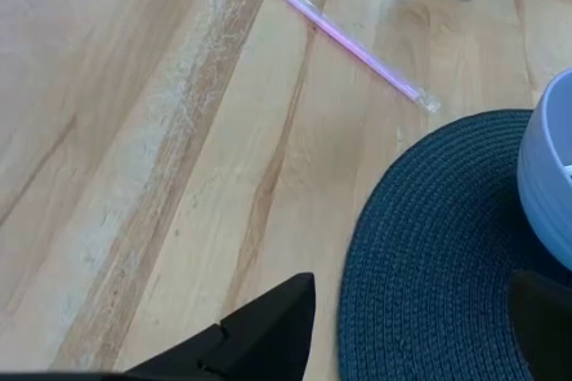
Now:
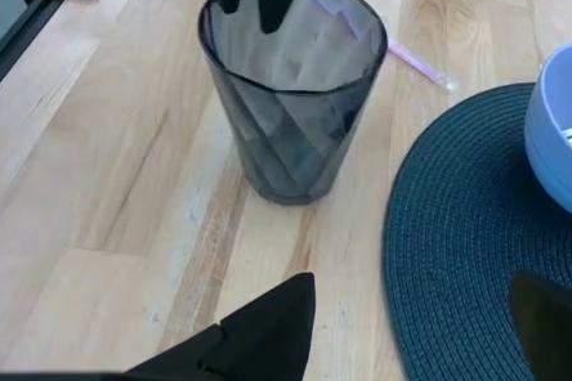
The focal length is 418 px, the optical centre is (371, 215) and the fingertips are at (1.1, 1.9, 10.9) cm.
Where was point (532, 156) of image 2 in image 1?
[525, 194]
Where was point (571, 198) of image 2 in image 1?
[568, 249]
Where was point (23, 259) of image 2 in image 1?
out of view
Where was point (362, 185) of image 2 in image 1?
[317, 227]
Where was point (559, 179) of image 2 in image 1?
[555, 224]
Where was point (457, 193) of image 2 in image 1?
[434, 237]
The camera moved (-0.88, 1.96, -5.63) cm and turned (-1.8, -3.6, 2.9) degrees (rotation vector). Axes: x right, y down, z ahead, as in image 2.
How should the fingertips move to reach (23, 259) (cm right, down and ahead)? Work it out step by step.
In image 1: out of view, so can't triangulate
Estimated depth ≈ 23.3 cm
Right of the camera ≈ -19.6 cm
Down from the camera ≈ 2.5 cm
From the fingertips = (right, down, depth) − fingertips = (-19.6, 2.5, 23.3) − (1.1, 1.9, 10.9) = (-20.7, 0.6, 12.4) cm
Is that point where the fingertips would close? no
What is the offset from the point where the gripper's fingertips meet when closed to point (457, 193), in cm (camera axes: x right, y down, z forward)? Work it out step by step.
In image 1: (434, 237)
Lens distortion: small
With the camera's turn undone = (434, 237) rotated by (1.8, 3.6, -2.9) degrees = (462, 220)
Disparity in y = 220 − 193 = 27 px
Pixels from centre = 220 − 215 = 5 px
Depth = (focal length × move down − pixels from centre × move ahead) ÷ disparity = (418 × 1.96 − 5 × (-5.63)) ÷ 27 = (819.28 − (-28.15)) ÷ 27 = 847.43 ÷ 27 = 31.4 cm
Right of the camera = (x − centre x) × depth ÷ focal length = (457 − 371) × 31.4 ÷ 418 = 6.5 cm
Down from the camera = (y − centre y) × depth ÷ focal length = (193 − 215) × 31.4 ÷ 418 = -1.7 cm
From the fingertips = (right, down, depth) − fingertips = (6.5, -1.7, 31.4) − (1.1, 1.9, 10.9) = (5.4, -3.6, 20.5) cm
Is that point where the fingertips would close? no
